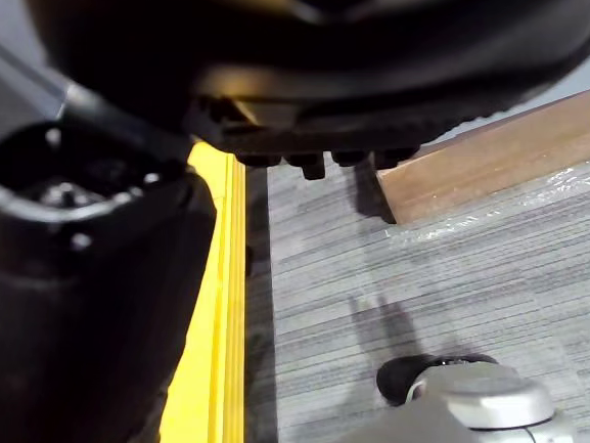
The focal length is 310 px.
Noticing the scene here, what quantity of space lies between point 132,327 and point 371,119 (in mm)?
61

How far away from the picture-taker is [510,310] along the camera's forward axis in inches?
20.67

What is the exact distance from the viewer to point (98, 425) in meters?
0.056

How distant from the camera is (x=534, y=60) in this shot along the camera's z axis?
0.052m

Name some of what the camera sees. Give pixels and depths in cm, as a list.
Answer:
- wooden board (495,163): 51.0 cm

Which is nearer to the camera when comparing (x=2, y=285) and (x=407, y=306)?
(x=2, y=285)

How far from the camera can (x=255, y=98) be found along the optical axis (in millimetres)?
57

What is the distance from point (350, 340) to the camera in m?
0.621

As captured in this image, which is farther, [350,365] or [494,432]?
[350,365]

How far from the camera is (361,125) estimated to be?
65 mm

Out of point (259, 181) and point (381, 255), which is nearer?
point (381, 255)

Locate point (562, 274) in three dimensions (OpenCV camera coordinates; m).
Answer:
(0.453, 0.090, 0.513)

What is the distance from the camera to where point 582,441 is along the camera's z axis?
0.427 meters

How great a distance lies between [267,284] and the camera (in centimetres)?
76.3

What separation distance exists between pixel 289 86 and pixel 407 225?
2.162 ft

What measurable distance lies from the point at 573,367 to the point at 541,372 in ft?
0.146

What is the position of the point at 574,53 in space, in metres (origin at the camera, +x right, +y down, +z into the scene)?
(0.052, -0.031, 0.055)

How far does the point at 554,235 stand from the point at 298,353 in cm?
53.2
